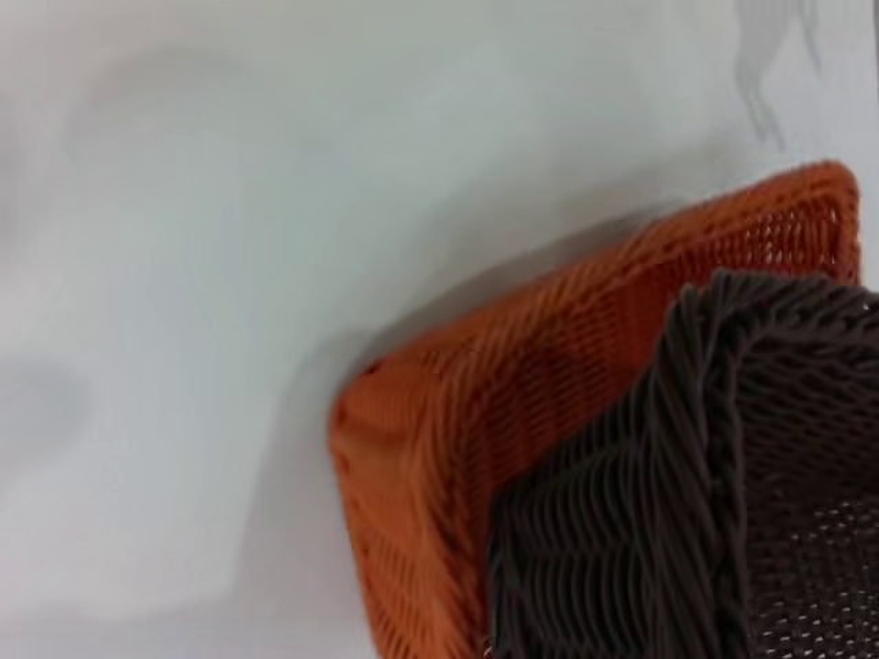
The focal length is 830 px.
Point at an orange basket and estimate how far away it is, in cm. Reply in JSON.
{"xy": [459, 411], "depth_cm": 23.6}
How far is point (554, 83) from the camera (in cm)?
36.8
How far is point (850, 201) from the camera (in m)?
0.401
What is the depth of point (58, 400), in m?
0.249
